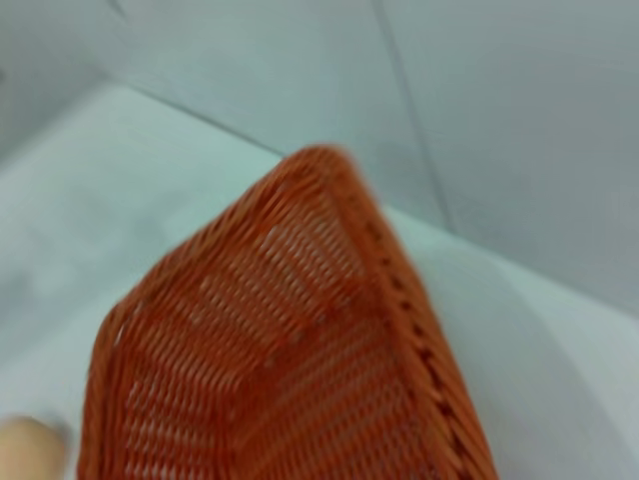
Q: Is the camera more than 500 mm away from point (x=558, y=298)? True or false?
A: false
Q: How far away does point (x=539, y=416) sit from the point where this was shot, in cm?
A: 33.2
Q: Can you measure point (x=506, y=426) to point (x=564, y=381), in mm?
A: 41
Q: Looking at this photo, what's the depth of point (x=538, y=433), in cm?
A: 32.6
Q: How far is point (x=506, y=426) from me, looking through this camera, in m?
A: 0.336
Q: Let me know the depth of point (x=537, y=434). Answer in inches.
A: 12.9
